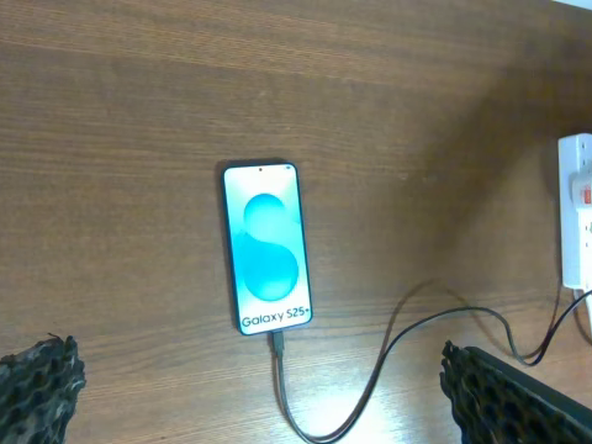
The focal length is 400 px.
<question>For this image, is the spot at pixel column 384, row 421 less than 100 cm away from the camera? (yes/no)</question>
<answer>yes</answer>
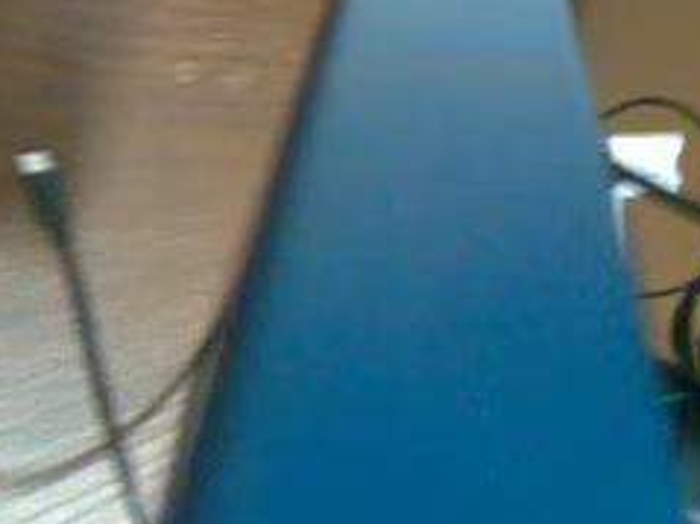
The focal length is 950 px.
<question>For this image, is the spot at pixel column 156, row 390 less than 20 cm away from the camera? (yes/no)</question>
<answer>no</answer>
